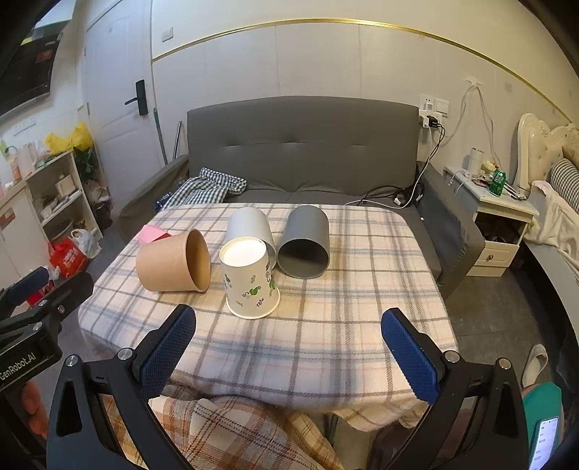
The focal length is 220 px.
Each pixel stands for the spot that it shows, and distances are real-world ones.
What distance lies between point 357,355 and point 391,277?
5.35 inches

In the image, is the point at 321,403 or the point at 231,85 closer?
the point at 321,403

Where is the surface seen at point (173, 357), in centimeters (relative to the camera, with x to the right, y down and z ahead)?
(-4.8, 4.8, 7.6)

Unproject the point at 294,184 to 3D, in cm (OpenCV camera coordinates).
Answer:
(2.3, -26.9, 100.3)

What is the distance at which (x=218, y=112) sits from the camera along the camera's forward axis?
36.05 inches

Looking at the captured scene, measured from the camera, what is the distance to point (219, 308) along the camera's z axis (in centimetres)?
26.7

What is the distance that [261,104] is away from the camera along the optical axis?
0.86 meters

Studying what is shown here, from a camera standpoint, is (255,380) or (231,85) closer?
(255,380)

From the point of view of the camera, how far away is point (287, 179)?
1.00 m

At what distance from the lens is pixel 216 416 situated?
140 millimetres

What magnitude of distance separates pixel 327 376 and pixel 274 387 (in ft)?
0.17

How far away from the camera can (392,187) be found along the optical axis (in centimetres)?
90.2

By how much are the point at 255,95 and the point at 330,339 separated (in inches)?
43.19

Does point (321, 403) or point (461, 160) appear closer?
point (321, 403)

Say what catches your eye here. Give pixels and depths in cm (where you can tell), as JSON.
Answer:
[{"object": "plaid blanket", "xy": [224, 430]}, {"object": "checked cloth", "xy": [206, 188]}, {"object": "brown kraft cup", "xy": [174, 261], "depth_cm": 24.2}, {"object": "grey sofa", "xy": [300, 152], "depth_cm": 92.9}, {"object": "plaid-covered table", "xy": [344, 325], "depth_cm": 24.1}, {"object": "grey cup", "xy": [306, 242]}]

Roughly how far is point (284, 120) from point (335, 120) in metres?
0.23

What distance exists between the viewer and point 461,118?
0.73 meters

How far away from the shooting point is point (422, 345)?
6.9 centimetres
